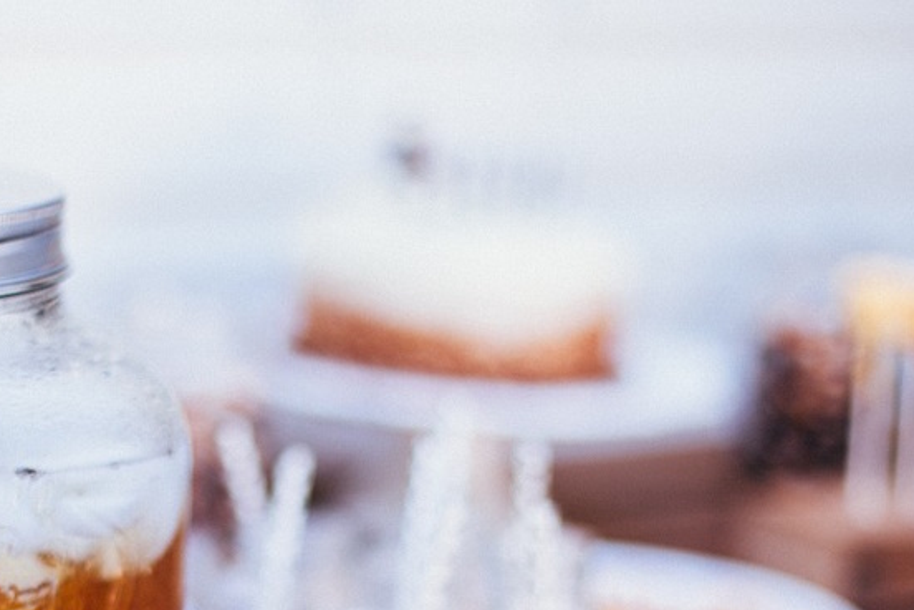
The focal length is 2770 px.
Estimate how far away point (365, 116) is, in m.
1.383
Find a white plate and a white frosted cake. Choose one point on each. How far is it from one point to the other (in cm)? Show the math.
White plate: at (533, 410), depth ≈ 119.7 cm
White frosted cake: at (462, 289), depth ≈ 126.2 cm
Offset across the image ≈ 6.6 cm
Depth offset = 126.2 − 119.7 = 6.5 cm
Distance = √(offset across the image² + depth offset²) = √(6.6² + 6.5²) = 9.3 cm
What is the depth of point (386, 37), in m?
1.360
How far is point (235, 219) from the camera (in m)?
1.374
